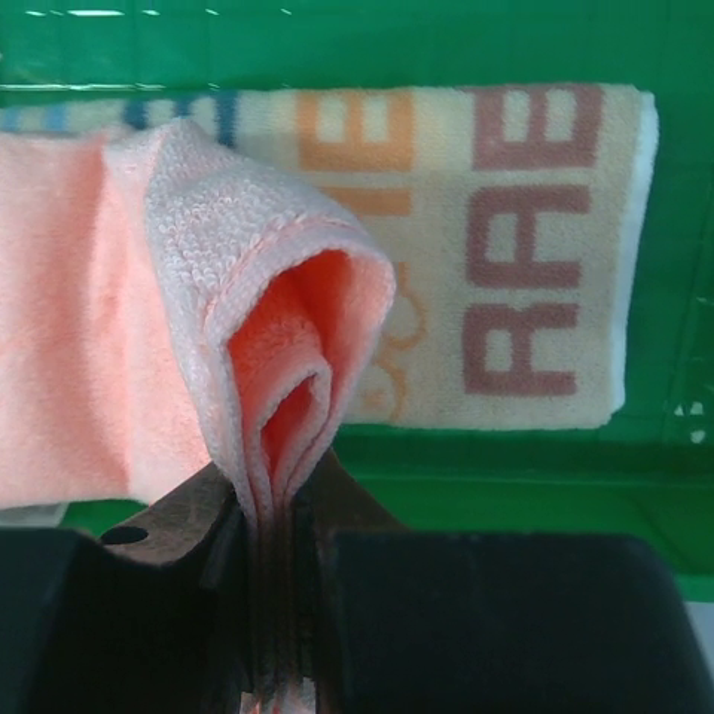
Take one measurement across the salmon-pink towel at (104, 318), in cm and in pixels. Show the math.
Real size ≈ 12.3 cm
Endpoints: (104, 133), (104, 497)
Size in the image = 497 - 133 = 364 px
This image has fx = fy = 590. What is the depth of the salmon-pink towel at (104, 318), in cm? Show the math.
Distance from the camera = focal length * real size / size in the image = 590 * 12.3 / 364 = 19.9 cm
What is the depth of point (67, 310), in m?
0.194
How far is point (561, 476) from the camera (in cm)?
25.7
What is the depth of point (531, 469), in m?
0.257
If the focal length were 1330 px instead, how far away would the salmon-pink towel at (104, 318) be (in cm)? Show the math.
Distance from the camera = focal length * real size / size in the image = 1330 * 12.3 / 364 = 44.9 cm
